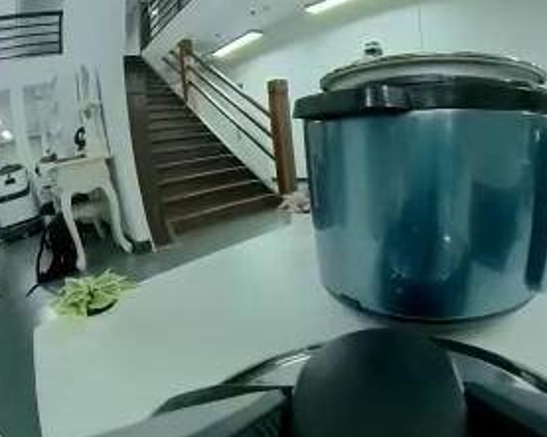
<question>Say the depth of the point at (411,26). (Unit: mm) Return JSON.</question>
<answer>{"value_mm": 2817}</answer>
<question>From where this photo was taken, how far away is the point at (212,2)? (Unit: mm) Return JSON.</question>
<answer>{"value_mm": 3573}</answer>
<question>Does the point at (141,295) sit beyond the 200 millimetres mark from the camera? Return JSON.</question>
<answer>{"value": true}</answer>
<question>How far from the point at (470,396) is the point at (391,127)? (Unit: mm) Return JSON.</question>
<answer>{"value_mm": 154}</answer>
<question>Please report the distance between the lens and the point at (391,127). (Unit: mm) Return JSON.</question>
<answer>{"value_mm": 172}</answer>
